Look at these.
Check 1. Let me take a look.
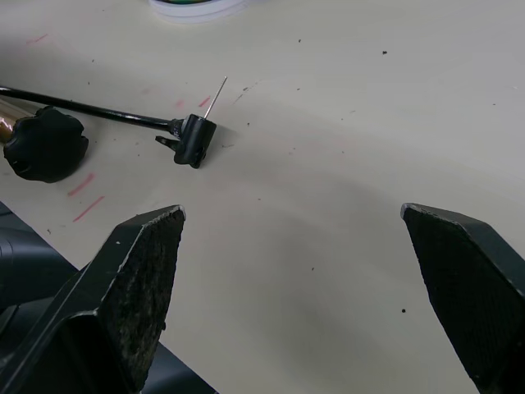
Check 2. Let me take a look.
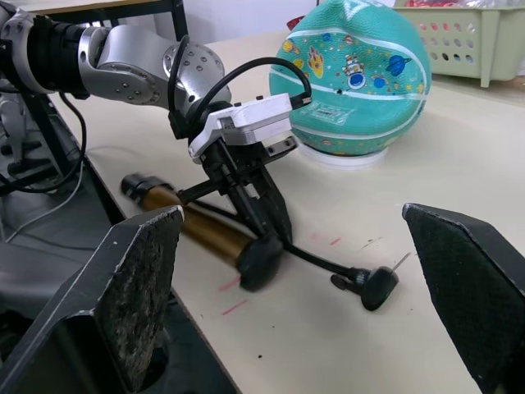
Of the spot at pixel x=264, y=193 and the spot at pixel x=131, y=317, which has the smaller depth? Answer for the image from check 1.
The spot at pixel x=131, y=317.
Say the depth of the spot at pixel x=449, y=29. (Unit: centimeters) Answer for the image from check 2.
Around 51.0 cm.
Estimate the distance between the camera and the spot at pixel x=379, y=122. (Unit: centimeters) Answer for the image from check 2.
Around 31.1 cm.
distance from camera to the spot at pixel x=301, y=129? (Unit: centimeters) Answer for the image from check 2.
Around 34.8 cm.
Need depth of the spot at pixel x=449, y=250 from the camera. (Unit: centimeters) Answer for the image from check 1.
Around 7.7 cm.
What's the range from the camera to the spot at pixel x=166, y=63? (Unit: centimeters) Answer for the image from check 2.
Around 27.4 cm.
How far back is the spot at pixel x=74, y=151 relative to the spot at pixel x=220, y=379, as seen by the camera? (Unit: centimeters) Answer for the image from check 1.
Around 7.6 cm.
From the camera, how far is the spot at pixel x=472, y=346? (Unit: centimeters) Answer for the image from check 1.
Around 6.9 cm.
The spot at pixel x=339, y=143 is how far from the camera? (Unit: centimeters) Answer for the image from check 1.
Around 18.8 cm.
